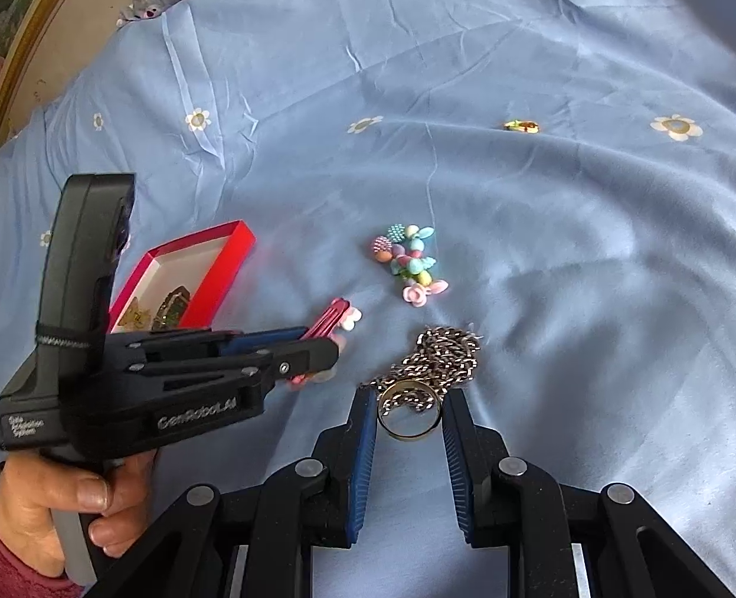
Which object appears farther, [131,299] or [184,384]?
[131,299]

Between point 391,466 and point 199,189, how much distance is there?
1.889 feet

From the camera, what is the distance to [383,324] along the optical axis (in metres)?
0.205

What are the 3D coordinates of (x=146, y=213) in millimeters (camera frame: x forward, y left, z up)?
(629, 458, 172)

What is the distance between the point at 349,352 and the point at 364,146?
243mm

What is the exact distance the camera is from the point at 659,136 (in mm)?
187

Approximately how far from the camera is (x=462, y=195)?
0.763ft

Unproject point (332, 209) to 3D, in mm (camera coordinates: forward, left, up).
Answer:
(308, 31, 77)

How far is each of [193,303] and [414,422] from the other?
0.222 meters

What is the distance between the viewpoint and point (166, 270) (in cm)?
42.8

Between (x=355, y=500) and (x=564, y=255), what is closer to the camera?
(x=355, y=500)

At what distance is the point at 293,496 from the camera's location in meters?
0.065

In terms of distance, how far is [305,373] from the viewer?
0.671 feet

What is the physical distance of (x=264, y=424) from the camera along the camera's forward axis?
7.59 inches

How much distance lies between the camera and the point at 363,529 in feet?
0.408

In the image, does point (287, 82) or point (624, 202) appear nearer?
point (624, 202)

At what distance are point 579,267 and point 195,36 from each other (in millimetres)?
690

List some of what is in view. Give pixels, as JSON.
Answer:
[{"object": "gold ring", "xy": [408, 410]}]
